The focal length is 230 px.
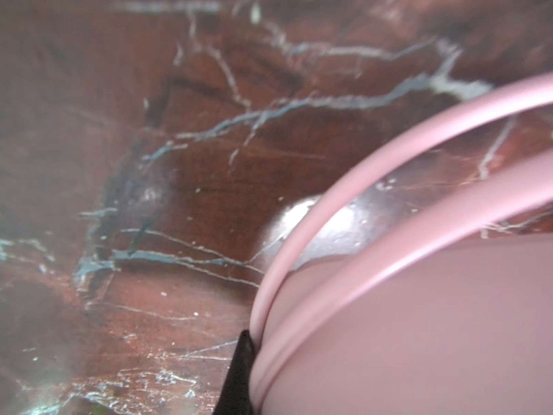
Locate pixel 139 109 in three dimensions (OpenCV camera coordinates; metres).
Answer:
(-0.037, -0.024, 0.059)

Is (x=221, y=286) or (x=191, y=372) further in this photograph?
(x=191, y=372)

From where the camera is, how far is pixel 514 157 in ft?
0.301

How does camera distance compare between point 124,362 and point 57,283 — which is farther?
point 124,362

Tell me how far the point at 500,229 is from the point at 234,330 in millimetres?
129

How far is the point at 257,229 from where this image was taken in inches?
3.40

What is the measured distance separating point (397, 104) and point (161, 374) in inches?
6.30

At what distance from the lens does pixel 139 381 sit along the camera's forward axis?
0.402 ft

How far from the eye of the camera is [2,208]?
2.52 inches

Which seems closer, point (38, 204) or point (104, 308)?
point (38, 204)

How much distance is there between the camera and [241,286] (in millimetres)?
99

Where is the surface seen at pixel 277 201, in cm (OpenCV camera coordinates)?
(0.0, -0.2, 8.2)

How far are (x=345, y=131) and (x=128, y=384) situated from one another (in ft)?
0.527

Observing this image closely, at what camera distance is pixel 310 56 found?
62mm

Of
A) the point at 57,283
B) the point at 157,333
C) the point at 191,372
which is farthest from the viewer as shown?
the point at 191,372

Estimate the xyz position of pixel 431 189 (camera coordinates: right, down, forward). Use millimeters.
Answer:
(58, -6, 92)

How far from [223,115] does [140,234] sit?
0.048 m

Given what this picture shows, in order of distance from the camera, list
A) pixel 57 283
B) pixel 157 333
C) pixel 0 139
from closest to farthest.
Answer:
pixel 0 139
pixel 57 283
pixel 157 333

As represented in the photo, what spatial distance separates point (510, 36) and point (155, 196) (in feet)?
0.365

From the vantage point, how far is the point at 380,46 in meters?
0.064

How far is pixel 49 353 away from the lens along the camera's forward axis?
9.9cm

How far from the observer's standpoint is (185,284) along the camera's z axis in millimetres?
93

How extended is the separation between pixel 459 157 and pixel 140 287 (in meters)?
0.128
